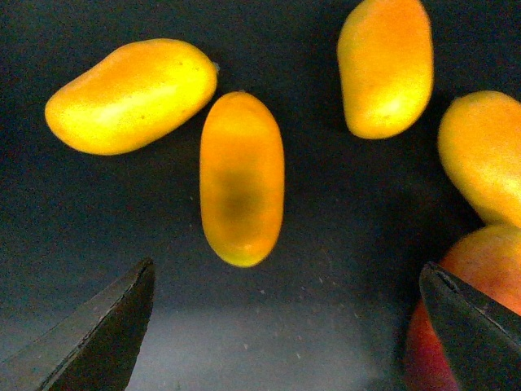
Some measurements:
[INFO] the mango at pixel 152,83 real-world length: 11.1cm
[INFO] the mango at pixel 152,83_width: 6.1cm
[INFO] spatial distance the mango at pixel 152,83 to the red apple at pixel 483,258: 21.4cm
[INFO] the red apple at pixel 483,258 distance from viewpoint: 16.7cm
